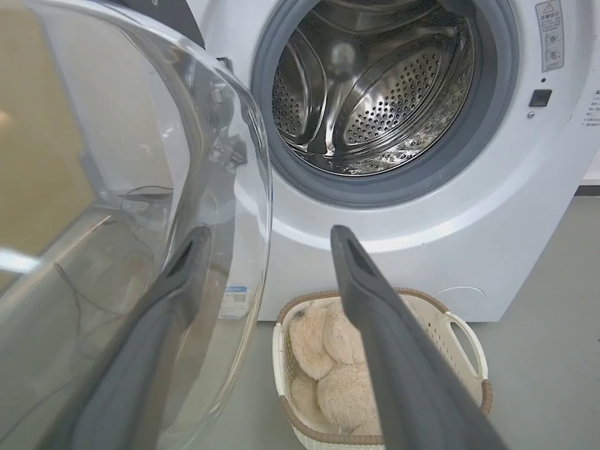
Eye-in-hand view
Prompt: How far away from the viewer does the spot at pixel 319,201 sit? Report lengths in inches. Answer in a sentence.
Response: Along the camera's viewing axis, the spot at pixel 319,201 is 19.6 inches out.

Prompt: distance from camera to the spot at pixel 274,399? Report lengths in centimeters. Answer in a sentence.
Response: The spot at pixel 274,399 is at a depth of 57.0 centimeters.

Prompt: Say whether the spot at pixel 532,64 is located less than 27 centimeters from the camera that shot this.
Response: No.

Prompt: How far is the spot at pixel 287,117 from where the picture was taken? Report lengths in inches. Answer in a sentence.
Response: The spot at pixel 287,117 has a depth from the camera of 29.6 inches.

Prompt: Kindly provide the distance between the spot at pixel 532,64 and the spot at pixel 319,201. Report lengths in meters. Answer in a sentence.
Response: Between the spot at pixel 532,64 and the spot at pixel 319,201, the distance is 0.322 meters.

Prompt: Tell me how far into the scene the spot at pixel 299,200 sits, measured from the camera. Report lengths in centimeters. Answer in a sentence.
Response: The spot at pixel 299,200 lies at roughly 49.4 centimeters from the camera.

